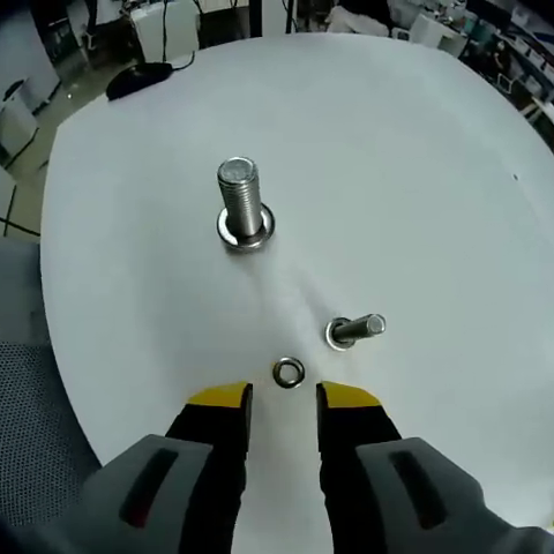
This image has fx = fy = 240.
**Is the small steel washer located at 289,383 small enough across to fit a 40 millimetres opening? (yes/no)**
Yes.

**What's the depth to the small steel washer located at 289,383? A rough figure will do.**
137 millimetres.

